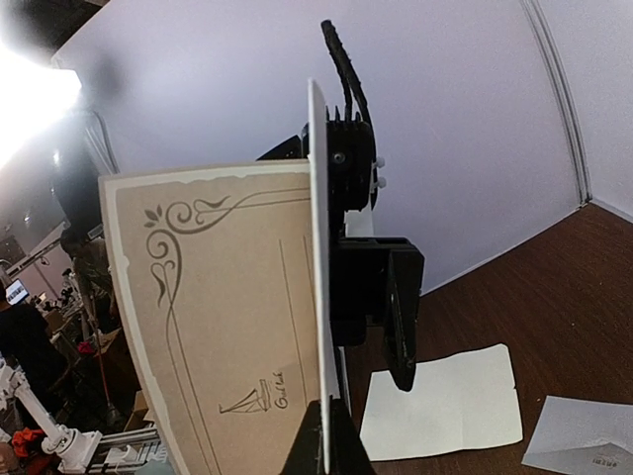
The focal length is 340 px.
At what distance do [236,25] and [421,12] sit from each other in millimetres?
367

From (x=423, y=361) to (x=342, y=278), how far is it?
0.453m

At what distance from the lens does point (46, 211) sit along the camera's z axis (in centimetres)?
287.9

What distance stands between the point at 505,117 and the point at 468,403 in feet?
1.913

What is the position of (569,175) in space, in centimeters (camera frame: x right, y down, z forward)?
(63.3, -15.2, 68.6)

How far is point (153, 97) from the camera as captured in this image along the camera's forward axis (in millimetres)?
591

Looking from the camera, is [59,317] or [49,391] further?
[59,317]

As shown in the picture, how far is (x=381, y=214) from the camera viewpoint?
2.314 feet

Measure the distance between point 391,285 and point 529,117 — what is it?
702 millimetres

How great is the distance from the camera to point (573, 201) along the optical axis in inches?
27.95

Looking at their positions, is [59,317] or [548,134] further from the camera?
[59,317]

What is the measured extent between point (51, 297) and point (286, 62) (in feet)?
12.863

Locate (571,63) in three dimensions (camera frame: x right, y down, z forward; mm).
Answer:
(553, -379, 530)

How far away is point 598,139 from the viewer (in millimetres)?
559

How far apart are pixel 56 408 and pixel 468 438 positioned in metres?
3.343

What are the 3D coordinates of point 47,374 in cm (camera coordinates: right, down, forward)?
(-195.0, 99.3, 169.6)

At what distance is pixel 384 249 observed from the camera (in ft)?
0.613

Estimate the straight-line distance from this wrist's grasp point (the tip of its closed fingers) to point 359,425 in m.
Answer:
0.489

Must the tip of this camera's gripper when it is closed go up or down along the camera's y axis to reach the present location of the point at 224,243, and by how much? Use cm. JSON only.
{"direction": "up", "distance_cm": 5.1}

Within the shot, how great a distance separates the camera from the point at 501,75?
1.966 ft

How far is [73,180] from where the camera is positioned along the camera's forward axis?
647 millimetres

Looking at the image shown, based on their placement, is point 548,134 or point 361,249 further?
point 548,134

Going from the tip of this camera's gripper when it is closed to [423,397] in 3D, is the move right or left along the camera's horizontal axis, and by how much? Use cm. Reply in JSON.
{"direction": "right", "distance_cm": 16.6}

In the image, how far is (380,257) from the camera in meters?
0.187

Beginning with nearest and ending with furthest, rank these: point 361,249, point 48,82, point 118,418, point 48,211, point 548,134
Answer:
point 361,249, point 48,82, point 548,134, point 118,418, point 48,211

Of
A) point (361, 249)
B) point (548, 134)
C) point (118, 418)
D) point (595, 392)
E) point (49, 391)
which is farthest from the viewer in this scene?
point (118, 418)

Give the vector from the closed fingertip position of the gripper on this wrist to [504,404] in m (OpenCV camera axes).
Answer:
(0.267, 0.192, 0.306)
